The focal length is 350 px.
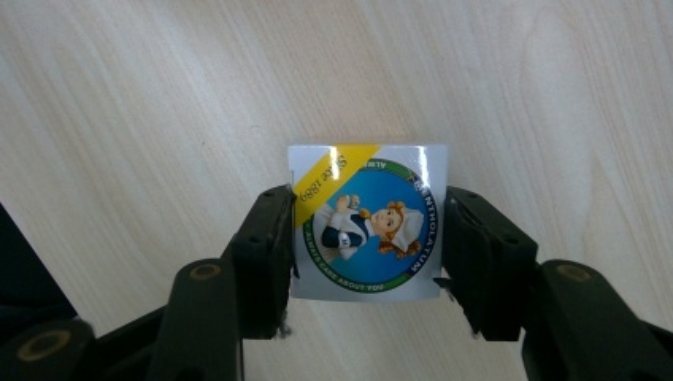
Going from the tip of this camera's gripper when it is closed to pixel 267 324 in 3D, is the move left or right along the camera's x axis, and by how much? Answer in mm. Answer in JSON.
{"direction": "left", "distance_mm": 24}

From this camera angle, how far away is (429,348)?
17.7 centimetres

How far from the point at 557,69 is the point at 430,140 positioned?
0.06m

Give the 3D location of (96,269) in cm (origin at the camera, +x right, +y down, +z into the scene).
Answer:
(-11.8, 3.9, 16.8)

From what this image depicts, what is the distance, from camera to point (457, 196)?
0.314ft

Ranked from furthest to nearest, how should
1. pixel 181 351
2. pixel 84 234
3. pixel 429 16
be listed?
pixel 84 234
pixel 429 16
pixel 181 351

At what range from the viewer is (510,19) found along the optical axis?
143 mm

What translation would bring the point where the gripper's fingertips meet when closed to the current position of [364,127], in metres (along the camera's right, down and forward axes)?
(0.004, -0.034, 0.041)

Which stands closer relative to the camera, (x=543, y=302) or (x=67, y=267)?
(x=543, y=302)

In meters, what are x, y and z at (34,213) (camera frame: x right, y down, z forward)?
(-0.143, 0.011, 0.163)

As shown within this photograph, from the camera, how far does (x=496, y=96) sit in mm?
150

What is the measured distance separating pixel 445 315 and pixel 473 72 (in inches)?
4.58

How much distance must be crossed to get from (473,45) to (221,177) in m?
0.12

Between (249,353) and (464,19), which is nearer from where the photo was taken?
(464,19)

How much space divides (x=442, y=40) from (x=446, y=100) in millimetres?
25

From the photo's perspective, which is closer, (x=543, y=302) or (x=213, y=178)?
(x=543, y=302)

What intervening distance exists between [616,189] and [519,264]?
12.9 cm

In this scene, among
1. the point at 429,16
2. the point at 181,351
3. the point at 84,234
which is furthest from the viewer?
the point at 84,234

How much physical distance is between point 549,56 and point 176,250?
0.624 ft

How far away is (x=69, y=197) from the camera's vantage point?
161mm

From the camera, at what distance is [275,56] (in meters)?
0.15

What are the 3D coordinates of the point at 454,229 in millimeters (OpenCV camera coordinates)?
(31, 10, 90)

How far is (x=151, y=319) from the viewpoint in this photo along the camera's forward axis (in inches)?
2.59

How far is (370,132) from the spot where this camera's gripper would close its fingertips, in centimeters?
5.3

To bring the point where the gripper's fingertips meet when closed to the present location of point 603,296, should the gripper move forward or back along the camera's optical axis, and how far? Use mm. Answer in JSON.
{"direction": "back", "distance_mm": 51}

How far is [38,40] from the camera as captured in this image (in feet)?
0.48

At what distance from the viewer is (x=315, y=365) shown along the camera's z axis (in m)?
0.18
